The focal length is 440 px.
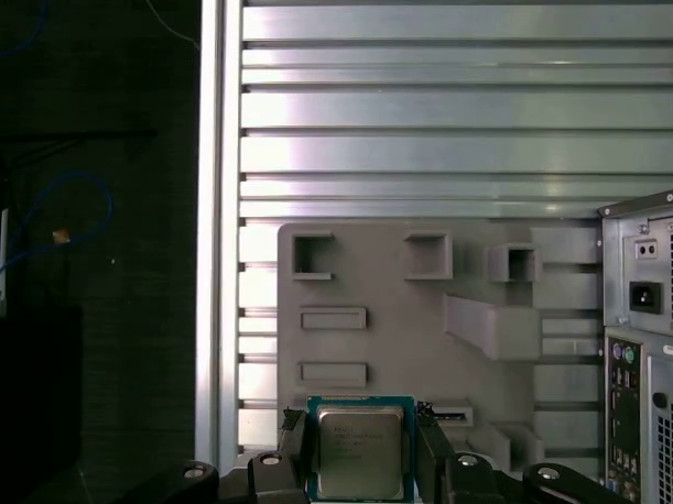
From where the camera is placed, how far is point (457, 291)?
14.63 inches

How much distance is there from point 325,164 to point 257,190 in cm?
6.5

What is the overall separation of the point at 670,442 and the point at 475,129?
0.276 metres

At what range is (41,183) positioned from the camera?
4.087 ft

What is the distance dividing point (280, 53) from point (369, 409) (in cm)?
34.4

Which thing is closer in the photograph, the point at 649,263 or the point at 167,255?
the point at 649,263

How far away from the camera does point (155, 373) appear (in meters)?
1.211

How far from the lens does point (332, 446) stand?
0.141 m

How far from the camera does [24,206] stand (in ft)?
4.076

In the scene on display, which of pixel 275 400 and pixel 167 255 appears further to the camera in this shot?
pixel 167 255

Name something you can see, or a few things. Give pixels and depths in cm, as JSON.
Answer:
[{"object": "grey fixture plate", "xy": [423, 319], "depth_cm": 37.0}, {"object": "cpu", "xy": [359, 451], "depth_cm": 14.1}]

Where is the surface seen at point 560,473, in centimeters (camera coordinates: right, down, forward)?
(5.2, 5.1, 9.9)

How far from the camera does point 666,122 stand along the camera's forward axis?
381 mm

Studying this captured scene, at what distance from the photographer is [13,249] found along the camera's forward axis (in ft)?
4.048

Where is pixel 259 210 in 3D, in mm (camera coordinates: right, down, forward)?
(-68, -37, 386)

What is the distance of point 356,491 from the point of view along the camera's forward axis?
0.461 ft

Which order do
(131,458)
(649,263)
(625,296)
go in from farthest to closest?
1. (131,458)
2. (625,296)
3. (649,263)

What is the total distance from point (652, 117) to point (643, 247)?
12.7 centimetres
